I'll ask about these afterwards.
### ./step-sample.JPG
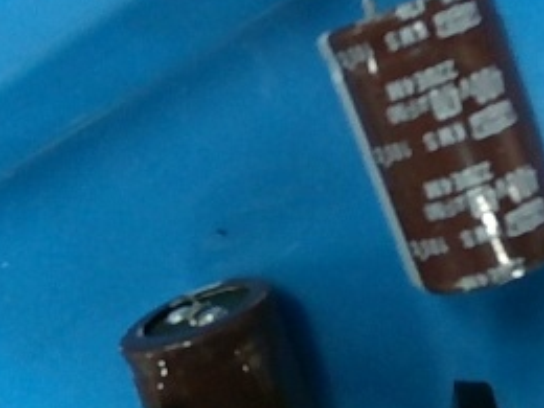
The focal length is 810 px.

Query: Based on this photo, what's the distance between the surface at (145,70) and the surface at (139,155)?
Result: roughly 1.9 cm
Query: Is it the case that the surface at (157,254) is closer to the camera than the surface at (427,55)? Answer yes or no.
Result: no
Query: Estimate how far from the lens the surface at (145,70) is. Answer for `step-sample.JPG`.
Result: roughly 15.2 cm
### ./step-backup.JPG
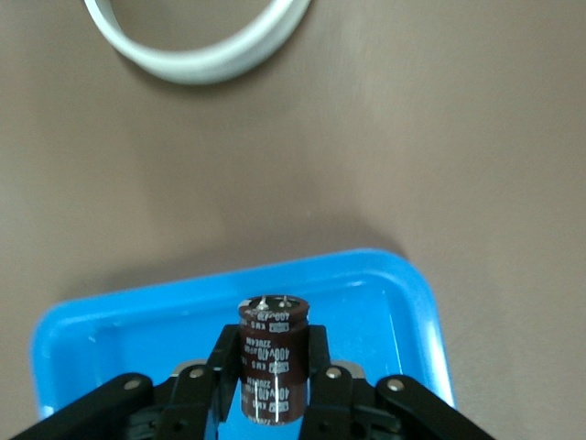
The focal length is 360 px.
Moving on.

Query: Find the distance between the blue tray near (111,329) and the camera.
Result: roughly 25.1 cm
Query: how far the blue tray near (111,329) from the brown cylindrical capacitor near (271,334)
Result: roughly 17.0 cm
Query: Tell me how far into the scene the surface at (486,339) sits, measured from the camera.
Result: roughly 21.1 cm
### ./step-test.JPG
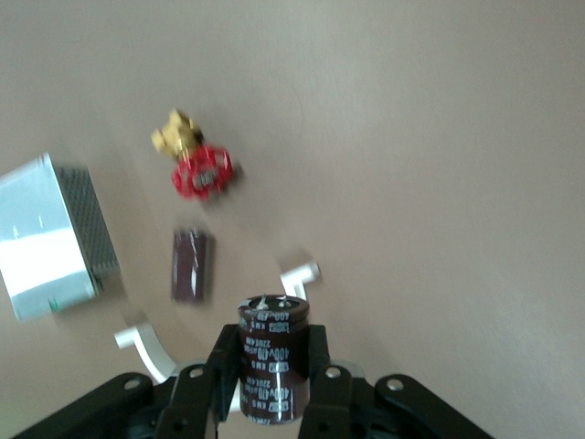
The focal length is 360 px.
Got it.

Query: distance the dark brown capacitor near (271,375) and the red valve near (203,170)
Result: roughly 18.2 cm
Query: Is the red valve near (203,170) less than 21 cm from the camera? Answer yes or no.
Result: no
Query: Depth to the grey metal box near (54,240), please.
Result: roughly 31.6 cm
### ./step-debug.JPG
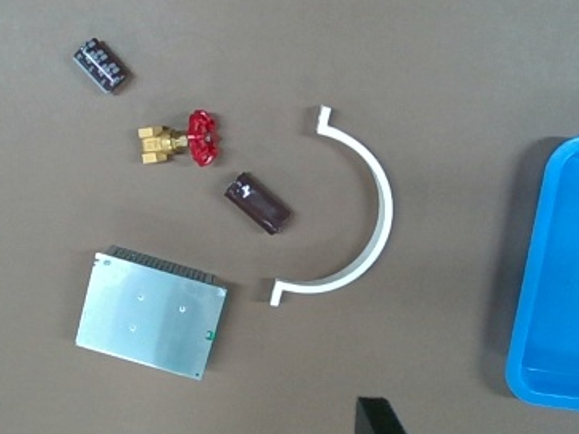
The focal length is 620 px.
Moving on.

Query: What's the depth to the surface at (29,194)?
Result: roughly 59.4 cm
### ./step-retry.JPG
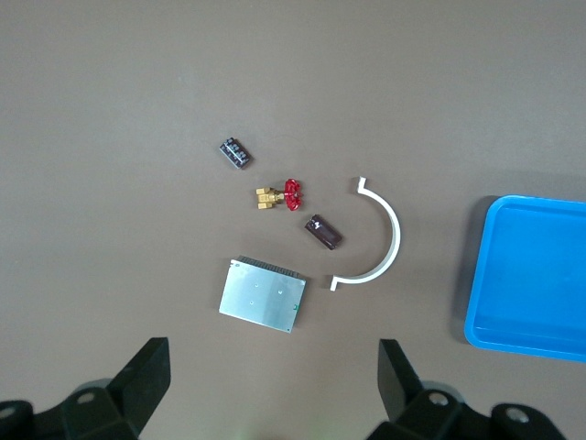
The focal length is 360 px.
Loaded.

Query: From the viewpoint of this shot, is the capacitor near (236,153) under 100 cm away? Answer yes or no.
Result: yes
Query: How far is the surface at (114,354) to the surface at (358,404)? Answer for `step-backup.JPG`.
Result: roughly 21.4 cm
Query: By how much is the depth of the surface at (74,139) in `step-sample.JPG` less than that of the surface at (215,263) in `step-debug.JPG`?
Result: 45.3 cm
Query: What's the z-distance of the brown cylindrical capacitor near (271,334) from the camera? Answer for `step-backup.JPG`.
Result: roughly 13.7 cm
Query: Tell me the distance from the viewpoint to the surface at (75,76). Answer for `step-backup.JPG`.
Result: roughly 26.1 cm
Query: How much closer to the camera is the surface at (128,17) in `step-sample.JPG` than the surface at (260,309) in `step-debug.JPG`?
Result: 50.1 cm
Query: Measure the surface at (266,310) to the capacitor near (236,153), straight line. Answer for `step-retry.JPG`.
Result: roughly 26.7 cm
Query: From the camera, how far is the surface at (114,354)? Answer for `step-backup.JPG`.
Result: roughly 25.5 cm
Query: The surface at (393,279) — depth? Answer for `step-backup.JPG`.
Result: roughly 18.9 cm
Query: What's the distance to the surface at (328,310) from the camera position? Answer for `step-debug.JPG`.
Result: roughly 63.5 cm
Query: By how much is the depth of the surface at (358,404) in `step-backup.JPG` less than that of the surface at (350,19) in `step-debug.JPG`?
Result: 47.2 cm
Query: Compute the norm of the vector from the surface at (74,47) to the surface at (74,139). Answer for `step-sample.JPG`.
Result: roughly 3.7 cm
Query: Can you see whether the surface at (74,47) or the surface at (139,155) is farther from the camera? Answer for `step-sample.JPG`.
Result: the surface at (139,155)
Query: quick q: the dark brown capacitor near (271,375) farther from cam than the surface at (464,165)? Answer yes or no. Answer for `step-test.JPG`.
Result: no
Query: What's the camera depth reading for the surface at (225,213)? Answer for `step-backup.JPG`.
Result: roughly 24.0 cm
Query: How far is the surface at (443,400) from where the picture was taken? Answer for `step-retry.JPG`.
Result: roughly 10.3 cm
